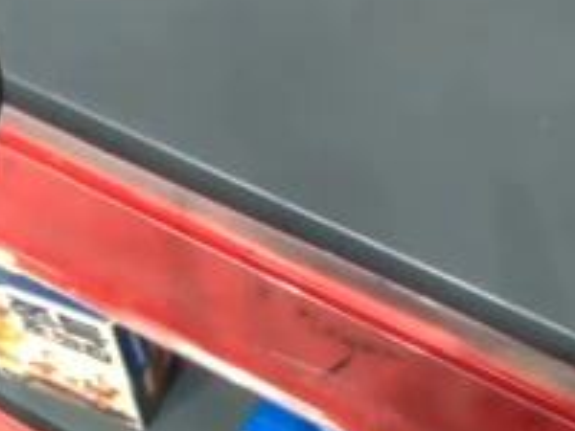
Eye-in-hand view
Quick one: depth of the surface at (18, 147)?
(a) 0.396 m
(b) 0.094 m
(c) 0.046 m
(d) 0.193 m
(d) 0.193 m

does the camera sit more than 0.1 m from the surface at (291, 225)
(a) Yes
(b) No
(a) Yes

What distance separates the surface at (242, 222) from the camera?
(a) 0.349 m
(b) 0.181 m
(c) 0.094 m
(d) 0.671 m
(b) 0.181 m

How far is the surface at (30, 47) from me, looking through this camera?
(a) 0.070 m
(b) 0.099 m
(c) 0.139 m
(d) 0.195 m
(d) 0.195 m

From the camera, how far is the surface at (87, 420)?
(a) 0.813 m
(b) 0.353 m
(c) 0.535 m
(c) 0.535 m

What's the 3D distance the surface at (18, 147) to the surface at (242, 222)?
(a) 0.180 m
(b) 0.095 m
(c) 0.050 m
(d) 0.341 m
(c) 0.050 m

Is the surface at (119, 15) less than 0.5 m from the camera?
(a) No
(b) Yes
(b) Yes

